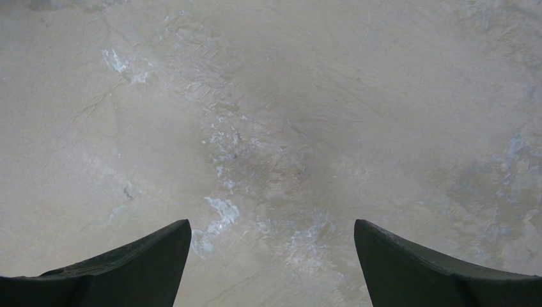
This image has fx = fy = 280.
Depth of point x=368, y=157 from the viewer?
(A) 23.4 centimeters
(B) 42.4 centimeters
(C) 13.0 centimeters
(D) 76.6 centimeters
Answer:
A
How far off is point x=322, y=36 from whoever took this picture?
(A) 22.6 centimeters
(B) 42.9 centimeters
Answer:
A
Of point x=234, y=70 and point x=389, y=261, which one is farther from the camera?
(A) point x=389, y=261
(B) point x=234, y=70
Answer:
B
